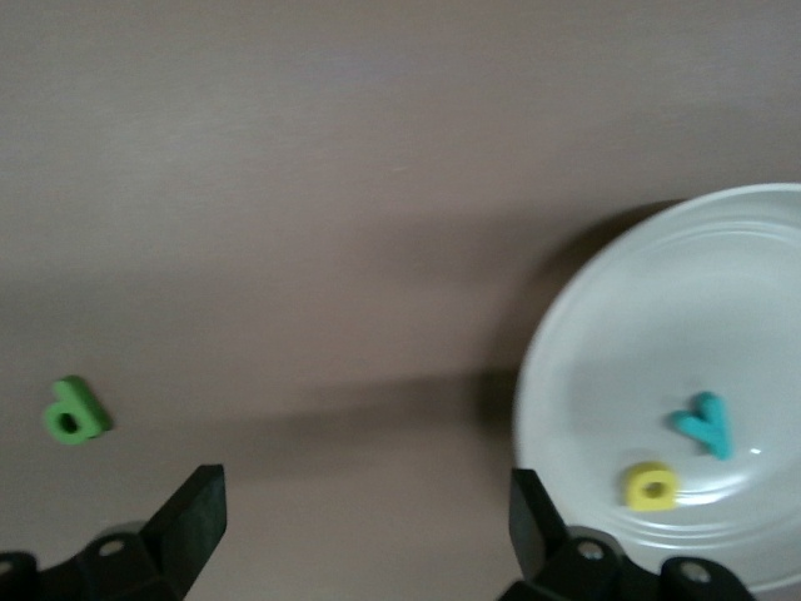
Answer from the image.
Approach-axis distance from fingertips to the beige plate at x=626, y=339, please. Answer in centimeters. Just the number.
6.7
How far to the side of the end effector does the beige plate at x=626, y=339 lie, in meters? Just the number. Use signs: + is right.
0.116
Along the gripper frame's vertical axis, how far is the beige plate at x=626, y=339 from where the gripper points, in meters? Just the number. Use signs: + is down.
-0.035
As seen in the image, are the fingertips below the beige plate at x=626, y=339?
yes
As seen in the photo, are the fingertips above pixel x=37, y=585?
yes
